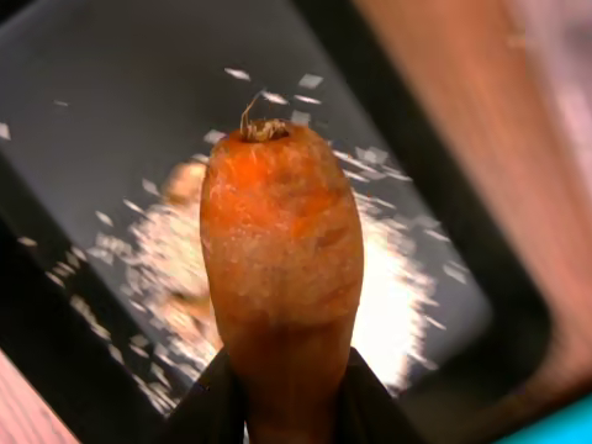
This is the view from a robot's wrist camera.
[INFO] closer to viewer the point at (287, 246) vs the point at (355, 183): The point at (287, 246).
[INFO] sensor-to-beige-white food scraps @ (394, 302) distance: 20 cm.
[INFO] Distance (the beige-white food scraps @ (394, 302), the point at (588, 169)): 12 cm.
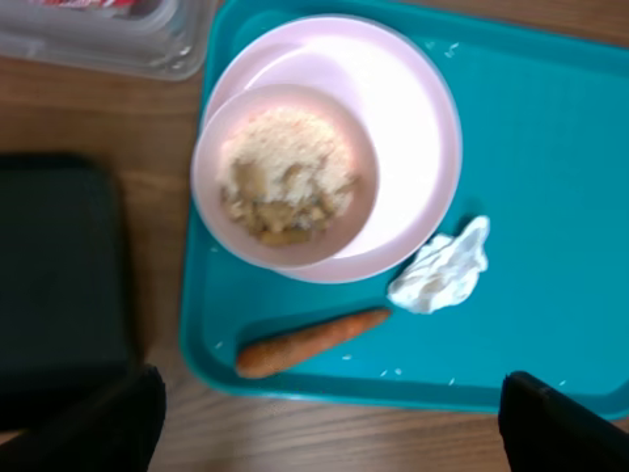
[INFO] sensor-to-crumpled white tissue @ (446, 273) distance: 32 cm.
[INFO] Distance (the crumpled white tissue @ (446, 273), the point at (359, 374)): 11 cm.
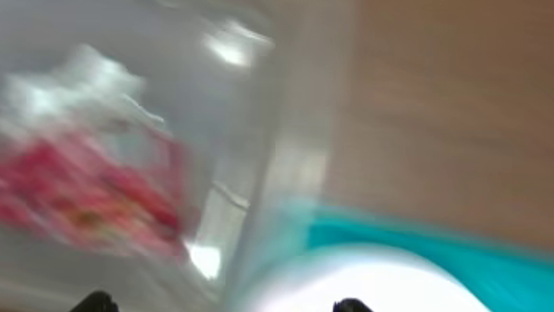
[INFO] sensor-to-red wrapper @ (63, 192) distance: 28 cm.
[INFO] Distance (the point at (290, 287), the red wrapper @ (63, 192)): 14 cm.
